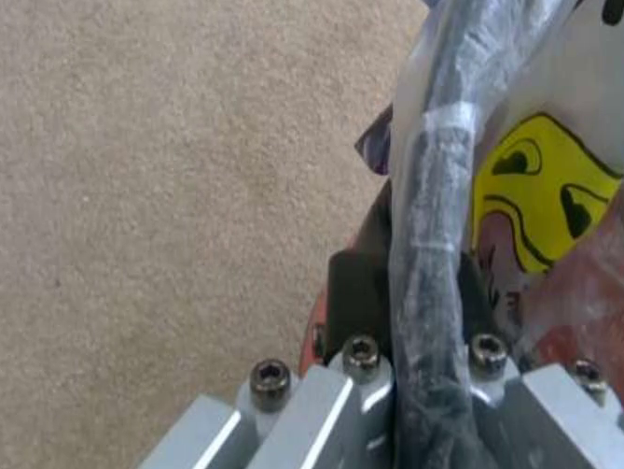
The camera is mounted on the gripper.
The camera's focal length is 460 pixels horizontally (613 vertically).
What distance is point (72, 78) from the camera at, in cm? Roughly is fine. Maybe 42 centimetres.
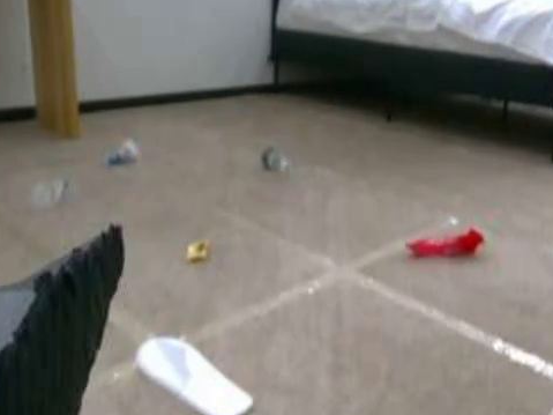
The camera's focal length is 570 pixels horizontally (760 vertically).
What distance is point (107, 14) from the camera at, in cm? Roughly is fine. Maybe 307 centimetres.
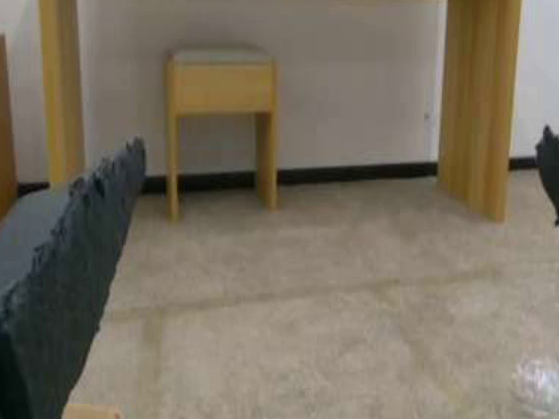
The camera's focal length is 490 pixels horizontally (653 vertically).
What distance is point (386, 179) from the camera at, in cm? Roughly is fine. Maybe 193 centimetres.
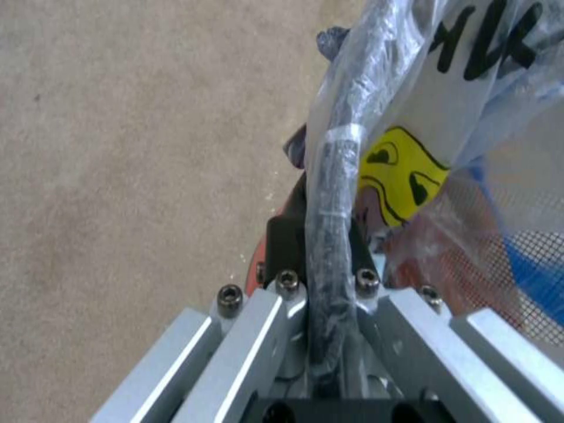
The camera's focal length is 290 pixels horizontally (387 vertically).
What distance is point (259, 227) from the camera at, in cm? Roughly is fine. Maybe 52 centimetres.
